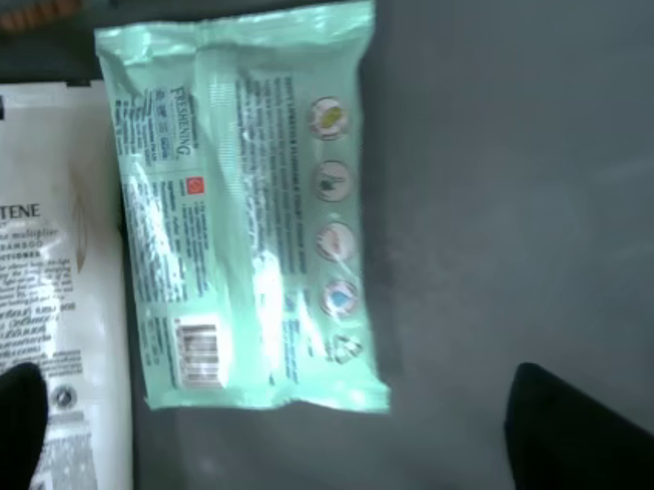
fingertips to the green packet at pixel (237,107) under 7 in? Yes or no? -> Yes
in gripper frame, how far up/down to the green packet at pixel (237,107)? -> 1.3 in up
